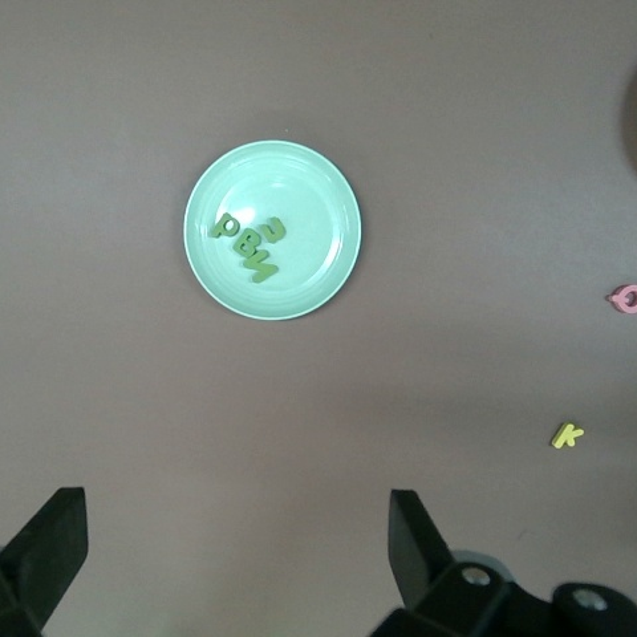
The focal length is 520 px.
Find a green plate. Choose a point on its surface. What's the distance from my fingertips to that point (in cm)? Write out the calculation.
Where the fingertips would meet: pixel (237, 518), depth ~ 16.4 cm
Green plate: pixel (272, 212), depth ~ 59.3 cm
Ahead = object depth - fingertip depth = 59.3 - 16.4 = 42.9 cm
Right of the fingertips ~ 1.4 cm
Down from the fingertips ~ -19.0 cm
Total distance = sqrt(ahead**2 + right**2 + down**2) = sqrt(42.9**2 + 1.4**2 + (-19.0)**2) = 46.9 cm
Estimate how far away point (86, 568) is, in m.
0.675
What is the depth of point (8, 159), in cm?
60.3
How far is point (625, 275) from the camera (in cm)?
59.3
